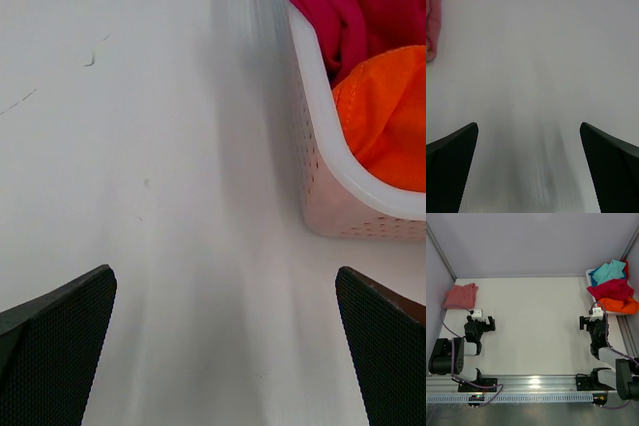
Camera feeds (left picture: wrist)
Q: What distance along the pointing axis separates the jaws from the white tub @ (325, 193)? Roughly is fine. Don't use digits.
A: Sixty-six millimetres
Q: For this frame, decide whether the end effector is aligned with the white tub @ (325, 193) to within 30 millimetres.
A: No
